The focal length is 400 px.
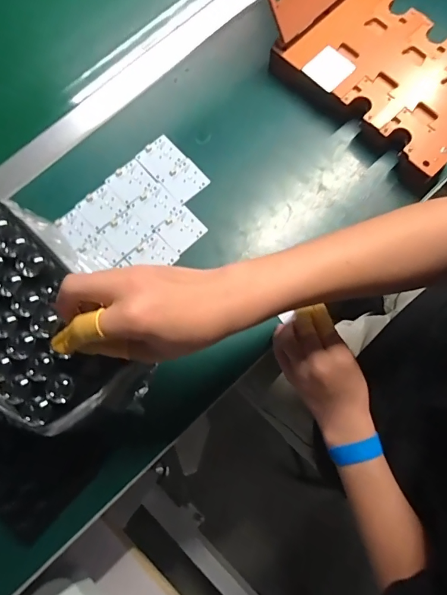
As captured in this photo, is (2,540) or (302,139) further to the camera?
(302,139)

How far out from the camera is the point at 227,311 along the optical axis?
11.40 inches

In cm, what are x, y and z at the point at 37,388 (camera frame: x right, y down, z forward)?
(-14.2, 6.9, 30.3)

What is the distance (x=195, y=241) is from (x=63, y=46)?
0.460m

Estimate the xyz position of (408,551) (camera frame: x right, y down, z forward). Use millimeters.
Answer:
(168, 231, 361)

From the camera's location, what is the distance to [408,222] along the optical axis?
12.78 inches

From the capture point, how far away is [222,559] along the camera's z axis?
925 millimetres

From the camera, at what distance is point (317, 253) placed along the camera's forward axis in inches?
12.50

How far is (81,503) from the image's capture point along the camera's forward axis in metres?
0.412

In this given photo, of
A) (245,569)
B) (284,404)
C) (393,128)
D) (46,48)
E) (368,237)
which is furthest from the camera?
(245,569)

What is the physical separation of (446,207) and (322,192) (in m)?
0.172

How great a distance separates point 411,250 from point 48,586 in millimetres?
567

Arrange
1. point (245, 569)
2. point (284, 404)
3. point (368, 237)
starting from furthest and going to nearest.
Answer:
point (245, 569) > point (284, 404) > point (368, 237)

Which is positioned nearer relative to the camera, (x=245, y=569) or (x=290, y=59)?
(x=290, y=59)

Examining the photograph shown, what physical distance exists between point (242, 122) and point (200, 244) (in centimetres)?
17.4

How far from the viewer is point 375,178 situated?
0.482 metres

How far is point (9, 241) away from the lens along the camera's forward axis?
326 millimetres

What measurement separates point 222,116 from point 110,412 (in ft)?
1.254

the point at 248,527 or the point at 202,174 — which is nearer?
the point at 202,174

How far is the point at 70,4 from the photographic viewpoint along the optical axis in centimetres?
62.4

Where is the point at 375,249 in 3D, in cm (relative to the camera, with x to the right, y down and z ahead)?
(12.1, -3.9, 31.7)

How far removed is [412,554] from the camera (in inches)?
14.12

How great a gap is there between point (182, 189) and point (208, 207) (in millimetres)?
40
